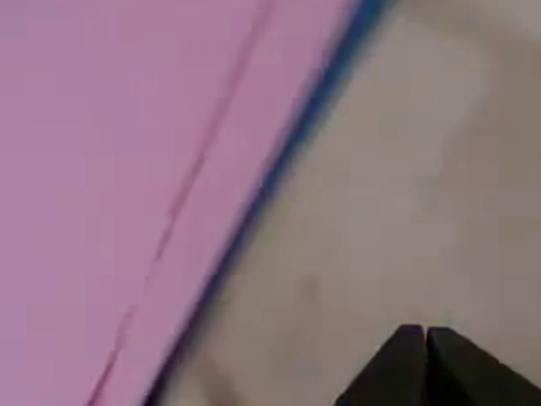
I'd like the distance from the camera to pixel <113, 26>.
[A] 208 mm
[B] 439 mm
A
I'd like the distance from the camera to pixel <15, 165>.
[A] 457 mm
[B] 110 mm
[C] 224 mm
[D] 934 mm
C
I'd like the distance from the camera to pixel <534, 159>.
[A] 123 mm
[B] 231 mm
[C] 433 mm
A
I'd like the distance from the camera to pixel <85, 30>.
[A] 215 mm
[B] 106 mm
A
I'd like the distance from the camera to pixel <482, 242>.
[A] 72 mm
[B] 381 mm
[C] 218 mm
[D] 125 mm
D
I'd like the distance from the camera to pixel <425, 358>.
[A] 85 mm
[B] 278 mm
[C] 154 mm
A
